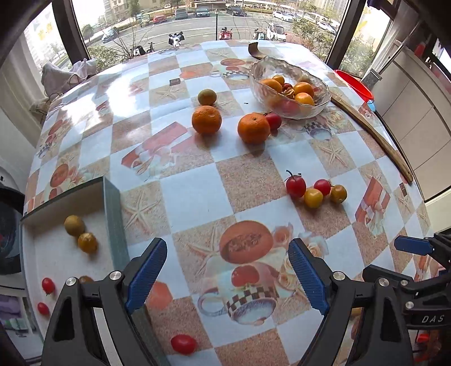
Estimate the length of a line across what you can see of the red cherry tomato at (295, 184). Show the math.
Physical size ≈ 2.5 cm
Edges: (295, 198), (296, 174)
Size in the image = √((296 - 295)² + (198 - 174)²) = 24 px
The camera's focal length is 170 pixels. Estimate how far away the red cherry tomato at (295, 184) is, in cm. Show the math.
Distance = focal length · physical size / size in the image = 170 · 2.5 / 24 = 17.7 cm
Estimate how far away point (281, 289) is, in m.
0.15
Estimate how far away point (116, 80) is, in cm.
26.8
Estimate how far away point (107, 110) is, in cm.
23.3
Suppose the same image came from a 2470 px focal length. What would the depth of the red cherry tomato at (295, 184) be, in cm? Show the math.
Distance = focal length · physical size / size in the image = 2470 · 2.5 / 24 = 257.3 cm
